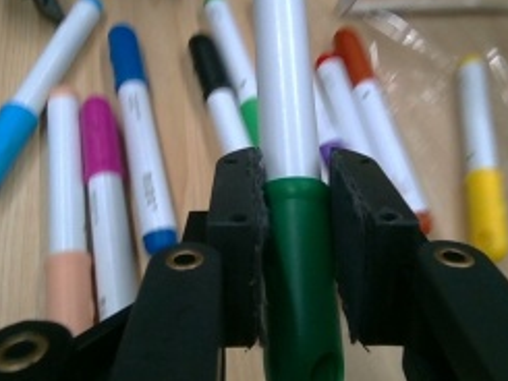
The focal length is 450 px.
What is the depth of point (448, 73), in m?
0.285
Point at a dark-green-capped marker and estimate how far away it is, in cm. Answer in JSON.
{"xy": [303, 344], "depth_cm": 8.2}
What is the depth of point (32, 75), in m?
0.220
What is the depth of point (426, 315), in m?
0.068
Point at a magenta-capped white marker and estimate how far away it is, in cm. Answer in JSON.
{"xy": [100, 133], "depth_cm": 20.4}
